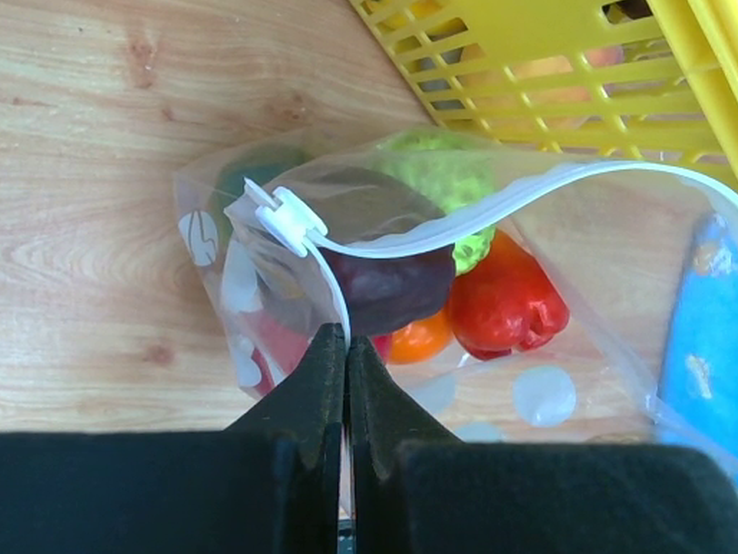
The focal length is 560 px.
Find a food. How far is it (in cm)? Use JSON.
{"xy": [424, 337], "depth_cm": 30.9}
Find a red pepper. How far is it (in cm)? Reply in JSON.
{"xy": [504, 306], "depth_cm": 28.8}
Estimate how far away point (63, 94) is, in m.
0.30
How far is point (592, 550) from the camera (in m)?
0.03
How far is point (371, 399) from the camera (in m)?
0.10
